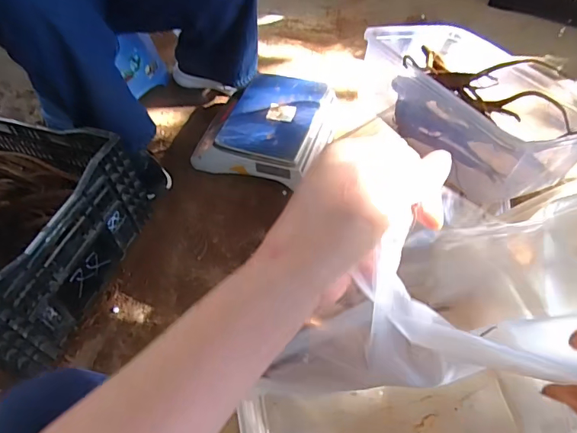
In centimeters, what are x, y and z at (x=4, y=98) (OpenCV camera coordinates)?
(-77.4, -32.1, 119.2)

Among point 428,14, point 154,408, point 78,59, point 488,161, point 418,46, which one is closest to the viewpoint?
point 154,408

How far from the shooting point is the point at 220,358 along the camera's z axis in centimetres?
19.7

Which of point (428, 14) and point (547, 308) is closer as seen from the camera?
point (547, 308)

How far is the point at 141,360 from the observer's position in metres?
0.207

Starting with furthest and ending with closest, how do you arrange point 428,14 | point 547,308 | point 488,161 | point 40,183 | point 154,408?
1. point 428,14
2. point 40,183
3. point 488,161
4. point 547,308
5. point 154,408

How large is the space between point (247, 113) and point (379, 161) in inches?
30.82

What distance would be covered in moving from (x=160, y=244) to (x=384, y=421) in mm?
584

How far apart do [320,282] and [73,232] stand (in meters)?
0.654

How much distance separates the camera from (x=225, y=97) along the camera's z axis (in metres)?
1.180

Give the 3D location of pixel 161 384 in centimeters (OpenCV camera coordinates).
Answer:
(-5.6, 7.5, 19.4)

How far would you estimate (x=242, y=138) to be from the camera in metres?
0.952

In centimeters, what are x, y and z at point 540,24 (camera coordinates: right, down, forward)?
(79.2, -60.6, 137.7)

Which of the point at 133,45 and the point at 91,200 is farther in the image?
the point at 133,45

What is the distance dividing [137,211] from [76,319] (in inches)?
9.14

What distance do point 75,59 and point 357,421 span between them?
0.710m

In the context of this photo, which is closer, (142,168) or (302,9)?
(142,168)

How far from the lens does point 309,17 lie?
4.680 ft

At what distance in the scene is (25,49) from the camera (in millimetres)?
726

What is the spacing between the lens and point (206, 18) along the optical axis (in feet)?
3.008

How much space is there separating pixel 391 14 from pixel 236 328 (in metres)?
1.483

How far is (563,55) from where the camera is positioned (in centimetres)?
122.8

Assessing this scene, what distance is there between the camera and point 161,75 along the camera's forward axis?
120.0 centimetres
